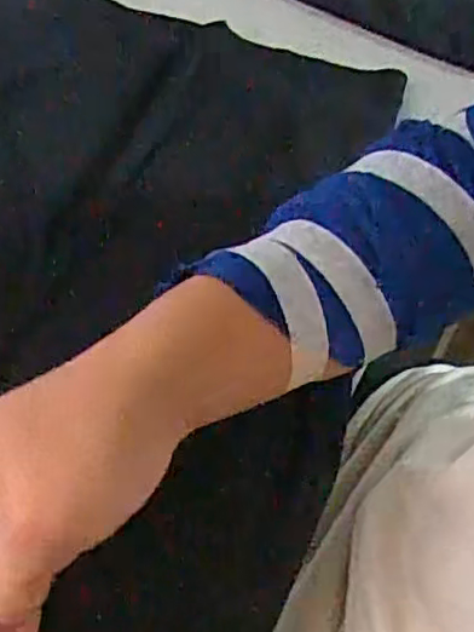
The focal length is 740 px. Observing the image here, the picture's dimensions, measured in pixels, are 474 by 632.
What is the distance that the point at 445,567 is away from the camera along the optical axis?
34.8 cm

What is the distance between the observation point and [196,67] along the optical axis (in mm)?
551

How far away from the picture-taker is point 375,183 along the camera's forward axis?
0.337m

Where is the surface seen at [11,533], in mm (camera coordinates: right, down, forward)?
(-73, 69, 239)

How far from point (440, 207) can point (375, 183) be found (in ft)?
0.106

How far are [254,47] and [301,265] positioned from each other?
0.326 m

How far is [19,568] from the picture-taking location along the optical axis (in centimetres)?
23.9

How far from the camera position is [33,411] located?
0.831 feet

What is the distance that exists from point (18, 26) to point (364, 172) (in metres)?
0.308

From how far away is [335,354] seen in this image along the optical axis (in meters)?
0.325

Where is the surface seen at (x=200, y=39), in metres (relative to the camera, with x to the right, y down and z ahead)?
(-0.029, -0.218, 0.565)

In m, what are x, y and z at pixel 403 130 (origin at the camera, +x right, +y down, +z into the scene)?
(0.079, -0.089, 0.351)

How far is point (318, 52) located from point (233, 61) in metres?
0.071

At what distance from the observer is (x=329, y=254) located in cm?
32.2

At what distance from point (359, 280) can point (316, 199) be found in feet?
0.156

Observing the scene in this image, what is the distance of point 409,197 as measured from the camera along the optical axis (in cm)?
34.0

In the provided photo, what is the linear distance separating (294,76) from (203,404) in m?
0.343

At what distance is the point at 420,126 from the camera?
0.350 metres
